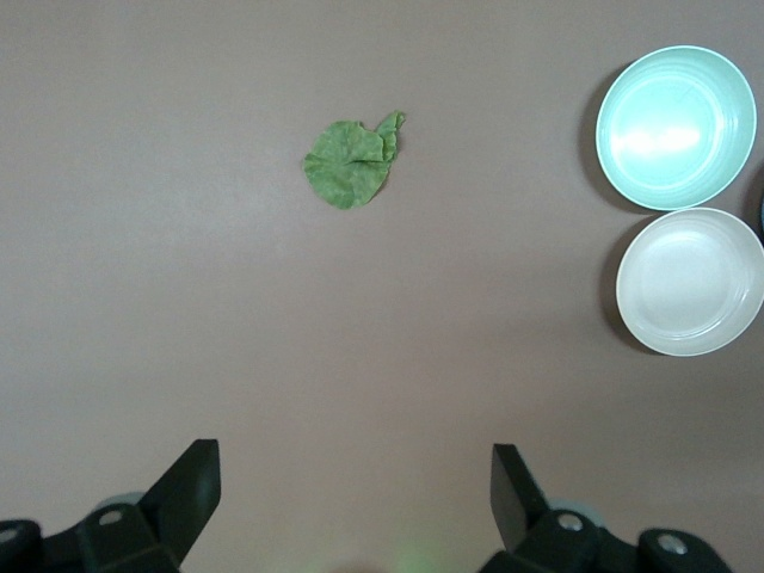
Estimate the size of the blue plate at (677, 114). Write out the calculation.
Actual size ≈ 19.7 cm
Edges: (622, 73), (730, 181)
Size in pixels = √((730 − 622)² + (181 − 73)²) = 153 px
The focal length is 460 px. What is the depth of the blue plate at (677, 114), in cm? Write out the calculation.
Distance = focal length × actual size ÷ size in pixels = 460 × 19.7 ÷ 153 = 59.2 cm
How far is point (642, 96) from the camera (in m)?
0.587
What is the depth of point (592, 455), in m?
0.670
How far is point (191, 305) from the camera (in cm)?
64.7
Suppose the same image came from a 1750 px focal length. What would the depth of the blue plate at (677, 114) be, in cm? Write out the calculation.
Distance = focal length × actual size ÷ size in pixels = 1750 × 19.7 ÷ 153 = 225.3 cm
